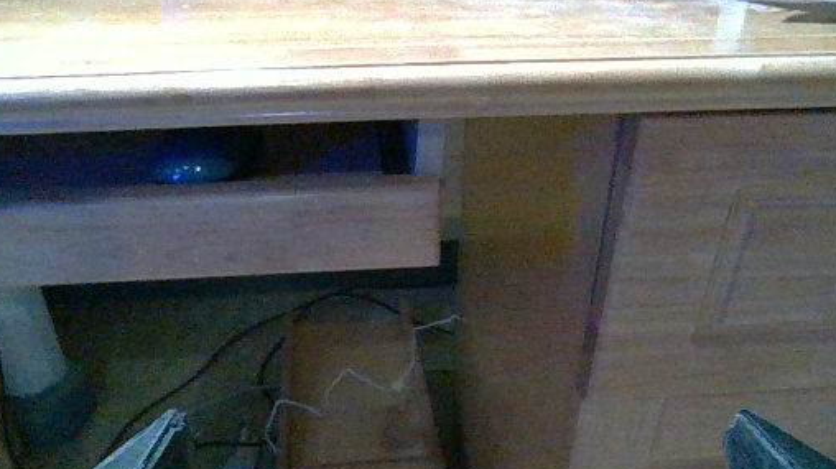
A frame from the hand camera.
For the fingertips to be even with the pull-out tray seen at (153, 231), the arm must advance 23.4 cm.
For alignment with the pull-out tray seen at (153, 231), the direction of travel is left.
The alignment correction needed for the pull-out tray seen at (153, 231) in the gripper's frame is 13.6 cm to the left and 7.5 cm down.
